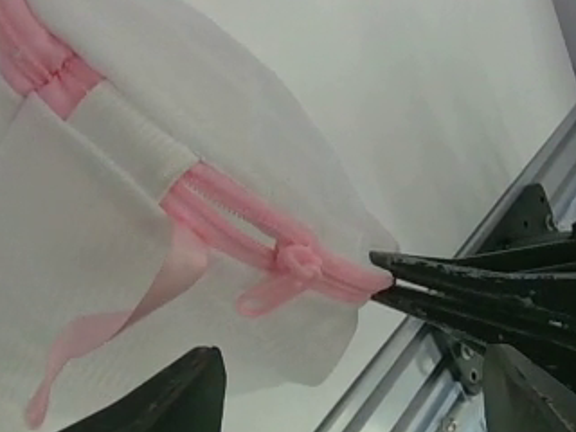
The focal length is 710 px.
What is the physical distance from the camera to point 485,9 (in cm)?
56.5

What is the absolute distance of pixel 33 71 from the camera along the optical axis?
152mm

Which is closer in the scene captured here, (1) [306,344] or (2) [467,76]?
(1) [306,344]

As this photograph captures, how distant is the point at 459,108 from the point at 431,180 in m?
0.073

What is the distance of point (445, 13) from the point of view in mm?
519

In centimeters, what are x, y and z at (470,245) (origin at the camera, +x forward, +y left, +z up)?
(50.4, -13.3, -2.2)

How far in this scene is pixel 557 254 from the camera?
8.58 inches

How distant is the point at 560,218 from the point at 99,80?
543 mm

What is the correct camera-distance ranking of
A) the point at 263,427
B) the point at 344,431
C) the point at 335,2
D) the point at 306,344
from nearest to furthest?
the point at 306,344, the point at 263,427, the point at 344,431, the point at 335,2

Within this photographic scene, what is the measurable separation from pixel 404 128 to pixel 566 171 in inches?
9.89

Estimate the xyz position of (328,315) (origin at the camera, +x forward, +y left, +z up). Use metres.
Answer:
(0.180, -0.011, -0.026)

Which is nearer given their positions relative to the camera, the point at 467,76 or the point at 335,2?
the point at 335,2

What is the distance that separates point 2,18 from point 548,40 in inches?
23.34

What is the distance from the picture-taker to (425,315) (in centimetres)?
19.0

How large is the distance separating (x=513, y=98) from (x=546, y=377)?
50.6 cm

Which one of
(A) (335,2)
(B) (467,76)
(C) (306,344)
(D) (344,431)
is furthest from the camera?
(B) (467,76)

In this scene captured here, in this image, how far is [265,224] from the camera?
15.5cm

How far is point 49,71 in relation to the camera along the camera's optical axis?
5.96 inches

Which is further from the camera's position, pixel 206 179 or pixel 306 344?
pixel 306 344

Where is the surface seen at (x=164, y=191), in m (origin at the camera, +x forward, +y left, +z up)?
(0.149, 0.025, 0.005)

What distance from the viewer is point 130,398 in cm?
11.1

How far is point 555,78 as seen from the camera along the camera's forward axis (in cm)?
65.1
